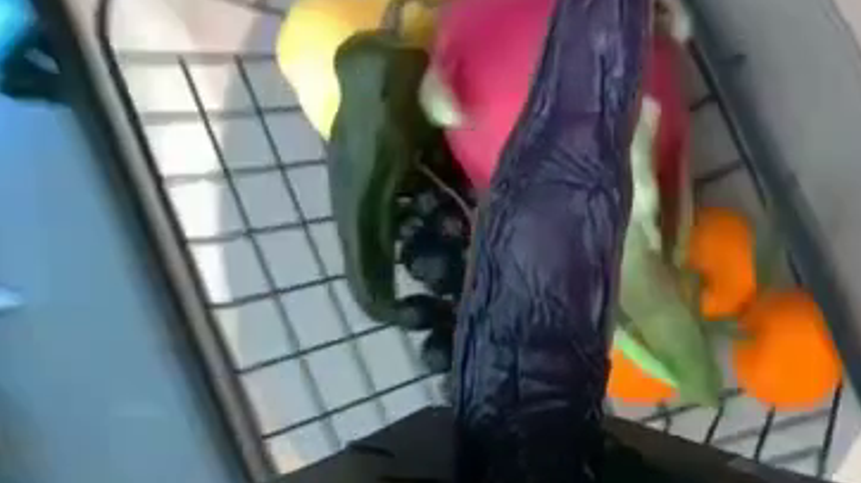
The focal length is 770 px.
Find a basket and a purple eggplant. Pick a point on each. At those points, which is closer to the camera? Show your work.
Basket: at (191, 41), depth ~ 51.8 cm
Purple eggplant: at (543, 279), depth ~ 8.5 cm
Compare the depths: 8.5 < 51.8
Closer: purple eggplant
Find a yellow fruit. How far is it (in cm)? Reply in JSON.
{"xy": [338, 13], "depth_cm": 32.1}
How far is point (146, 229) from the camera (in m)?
0.556
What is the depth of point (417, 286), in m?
0.336
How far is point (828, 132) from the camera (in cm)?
28.7
